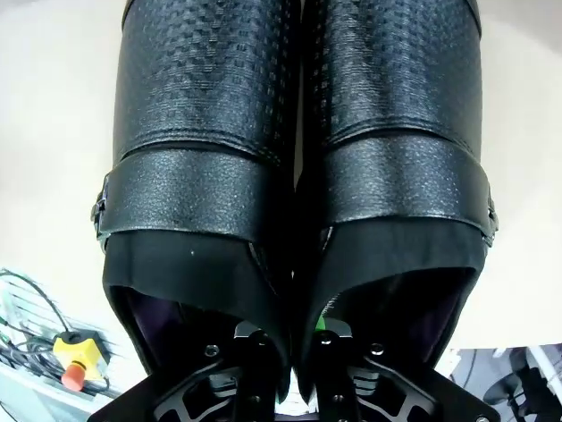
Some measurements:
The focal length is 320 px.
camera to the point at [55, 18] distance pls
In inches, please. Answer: 6.6in
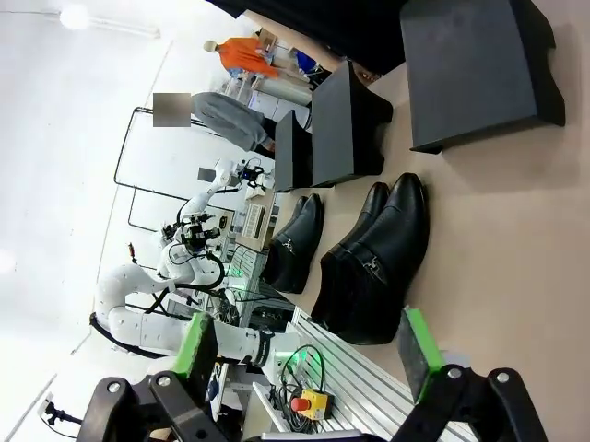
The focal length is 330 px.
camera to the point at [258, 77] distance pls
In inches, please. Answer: 174.1in
